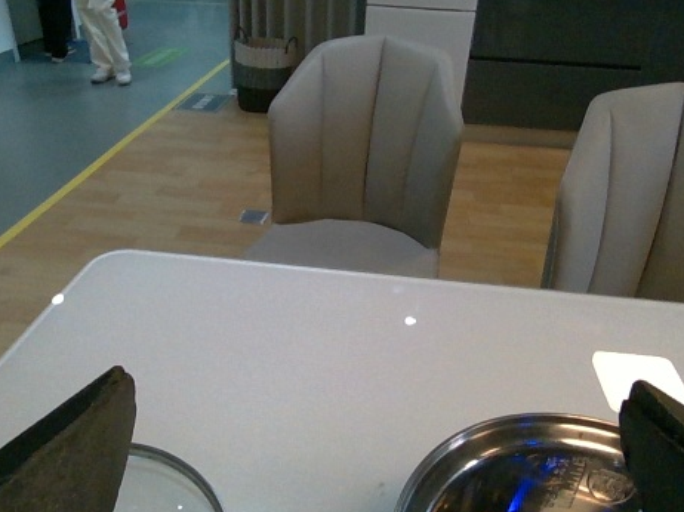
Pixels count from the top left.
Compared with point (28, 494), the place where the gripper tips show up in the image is higher.
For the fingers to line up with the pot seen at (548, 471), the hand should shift 0.135 metres right.
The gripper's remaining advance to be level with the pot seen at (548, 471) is 0.182 metres.
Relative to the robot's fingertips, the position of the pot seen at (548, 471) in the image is lower.
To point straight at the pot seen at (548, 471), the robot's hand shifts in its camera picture down.
